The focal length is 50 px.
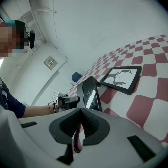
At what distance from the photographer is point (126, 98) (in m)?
0.146

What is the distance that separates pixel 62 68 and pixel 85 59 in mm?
1415

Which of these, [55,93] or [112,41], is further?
[112,41]

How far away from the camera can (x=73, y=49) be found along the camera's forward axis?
122.0 centimetres

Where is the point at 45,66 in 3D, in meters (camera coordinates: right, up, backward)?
(-1.809, 0.840, -1.906)

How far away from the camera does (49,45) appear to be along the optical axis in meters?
1.743

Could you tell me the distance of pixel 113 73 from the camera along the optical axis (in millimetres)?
285

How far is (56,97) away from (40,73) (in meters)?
2.543

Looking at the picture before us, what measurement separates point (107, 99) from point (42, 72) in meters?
2.756

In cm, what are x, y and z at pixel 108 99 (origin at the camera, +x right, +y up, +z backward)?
(10.9, -6.8, -20.2)

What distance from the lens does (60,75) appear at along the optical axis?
88.62 inches

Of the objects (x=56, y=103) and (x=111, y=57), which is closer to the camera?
(x=56, y=103)

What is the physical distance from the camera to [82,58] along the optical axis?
1.362 m

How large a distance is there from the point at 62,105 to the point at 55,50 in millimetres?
2737

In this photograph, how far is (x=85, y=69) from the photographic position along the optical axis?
178.5 cm

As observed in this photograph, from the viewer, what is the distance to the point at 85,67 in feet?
5.625

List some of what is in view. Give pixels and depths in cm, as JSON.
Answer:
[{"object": "phone", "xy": [88, 94], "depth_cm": 21.7}]

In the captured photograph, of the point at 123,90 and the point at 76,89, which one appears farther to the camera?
the point at 76,89
